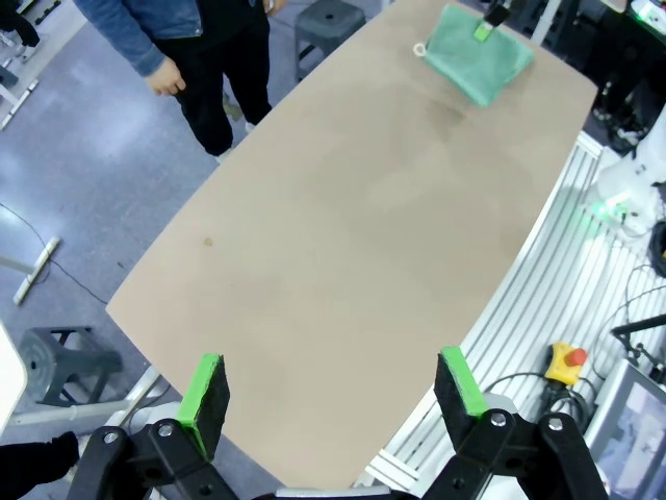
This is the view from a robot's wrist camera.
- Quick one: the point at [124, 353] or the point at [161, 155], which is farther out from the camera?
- the point at [161, 155]
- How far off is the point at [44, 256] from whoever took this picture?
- 1.7 m
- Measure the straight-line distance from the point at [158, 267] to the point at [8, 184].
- 2.3 m
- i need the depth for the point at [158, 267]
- 0.7 m
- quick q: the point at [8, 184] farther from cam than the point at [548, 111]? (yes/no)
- yes
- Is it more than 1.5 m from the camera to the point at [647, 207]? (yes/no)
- no
